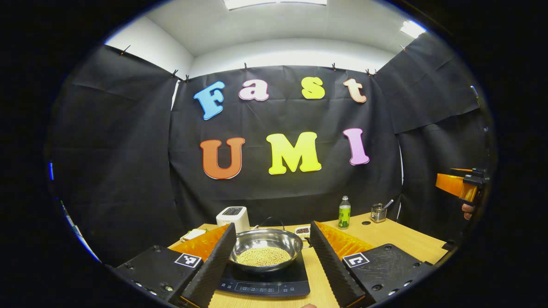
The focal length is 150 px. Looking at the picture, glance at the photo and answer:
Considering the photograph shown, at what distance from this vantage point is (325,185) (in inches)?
35.02

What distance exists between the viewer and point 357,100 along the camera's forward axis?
0.972 meters

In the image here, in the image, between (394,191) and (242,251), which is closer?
(242,251)

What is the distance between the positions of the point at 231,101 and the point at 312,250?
3.788 feet

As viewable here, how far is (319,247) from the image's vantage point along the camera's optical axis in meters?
0.097

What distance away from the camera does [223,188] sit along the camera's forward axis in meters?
0.895

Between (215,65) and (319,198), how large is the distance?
169.6cm

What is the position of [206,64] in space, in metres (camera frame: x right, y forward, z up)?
(-0.756, 1.240, 1.138)

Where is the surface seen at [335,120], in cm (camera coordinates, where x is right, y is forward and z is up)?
(43.3, 96.9, 27.6)

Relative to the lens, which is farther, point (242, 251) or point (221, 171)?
point (221, 171)

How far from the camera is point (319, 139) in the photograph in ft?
3.169

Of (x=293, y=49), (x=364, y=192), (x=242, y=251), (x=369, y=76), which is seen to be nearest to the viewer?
(x=242, y=251)

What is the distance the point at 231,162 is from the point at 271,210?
0.439 m

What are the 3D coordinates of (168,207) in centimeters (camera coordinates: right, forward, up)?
(-71.1, 74.2, -39.8)

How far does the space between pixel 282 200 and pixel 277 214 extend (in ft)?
0.362

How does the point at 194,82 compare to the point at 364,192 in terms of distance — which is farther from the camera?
the point at 194,82

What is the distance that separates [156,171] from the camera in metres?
0.747

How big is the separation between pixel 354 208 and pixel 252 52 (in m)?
1.908

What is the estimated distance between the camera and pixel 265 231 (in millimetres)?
457

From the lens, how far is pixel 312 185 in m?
0.895

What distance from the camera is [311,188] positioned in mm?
891

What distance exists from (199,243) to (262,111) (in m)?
1.020

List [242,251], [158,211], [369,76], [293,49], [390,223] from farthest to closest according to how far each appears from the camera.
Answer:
1. [293,49]
2. [369,76]
3. [158,211]
4. [390,223]
5. [242,251]
